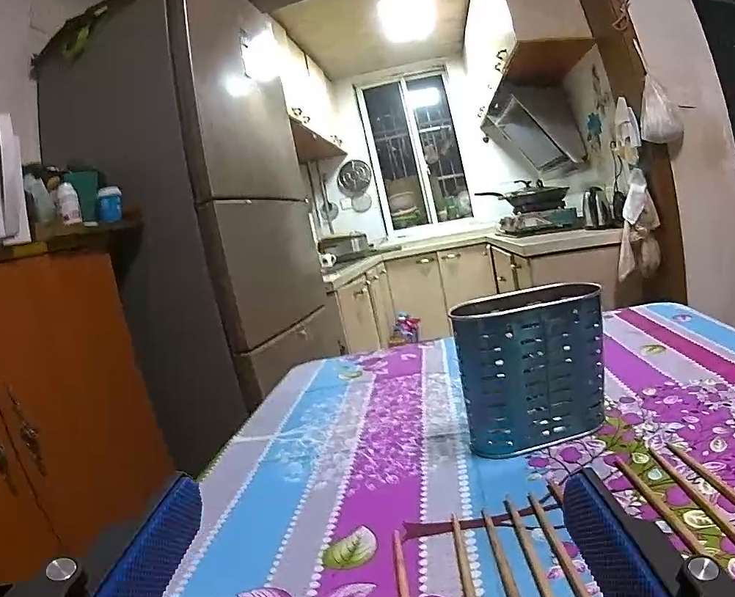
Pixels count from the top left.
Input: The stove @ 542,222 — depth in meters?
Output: 2.27 m.
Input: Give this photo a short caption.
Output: Metal holder and sticks on a kitchen table
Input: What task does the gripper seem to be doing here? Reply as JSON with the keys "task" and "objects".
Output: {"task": "probably putting chopsticks into a holder", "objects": ["chopsticks", "metal holder with holes"]}
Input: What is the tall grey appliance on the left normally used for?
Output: Keeping food cold
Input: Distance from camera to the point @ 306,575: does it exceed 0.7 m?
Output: Nope.
